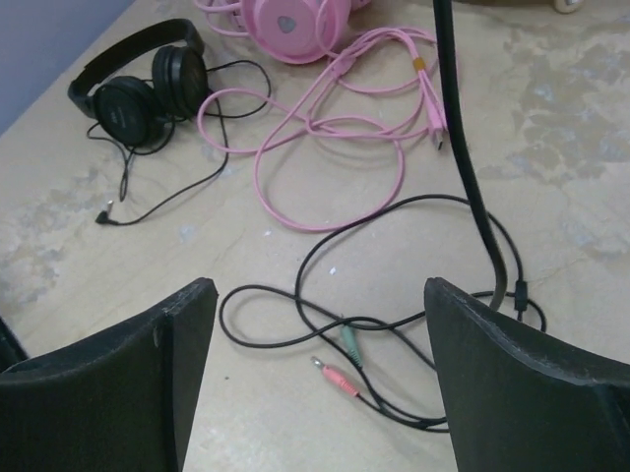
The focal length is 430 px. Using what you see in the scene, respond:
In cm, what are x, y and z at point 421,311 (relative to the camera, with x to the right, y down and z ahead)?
(8.0, 5.6, 31.5)

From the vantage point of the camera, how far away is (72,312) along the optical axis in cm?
40.8

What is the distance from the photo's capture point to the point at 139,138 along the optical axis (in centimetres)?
44.3

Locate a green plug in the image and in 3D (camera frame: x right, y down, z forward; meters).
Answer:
(349, 342), at (0.026, 0.080, 0.319)

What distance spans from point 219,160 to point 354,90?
0.15 metres

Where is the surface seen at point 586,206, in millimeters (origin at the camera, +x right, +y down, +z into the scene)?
(202, -22, 311)

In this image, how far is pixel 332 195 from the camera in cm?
37.7

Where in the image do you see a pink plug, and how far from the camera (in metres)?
(337, 379), 0.309 metres

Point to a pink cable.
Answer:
(357, 136)

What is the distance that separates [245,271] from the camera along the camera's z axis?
0.37m

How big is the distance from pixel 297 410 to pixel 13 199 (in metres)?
0.42

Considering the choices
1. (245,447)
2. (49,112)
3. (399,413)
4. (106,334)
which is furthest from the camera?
(49,112)

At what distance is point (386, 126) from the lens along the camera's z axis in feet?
1.28

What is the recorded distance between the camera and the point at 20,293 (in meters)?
0.44

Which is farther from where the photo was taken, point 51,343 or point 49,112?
point 49,112

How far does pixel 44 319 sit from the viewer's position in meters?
0.41

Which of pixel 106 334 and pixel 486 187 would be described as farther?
pixel 486 187

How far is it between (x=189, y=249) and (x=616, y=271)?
0.34m

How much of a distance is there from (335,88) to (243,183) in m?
0.13

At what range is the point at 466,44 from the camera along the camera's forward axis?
402 mm
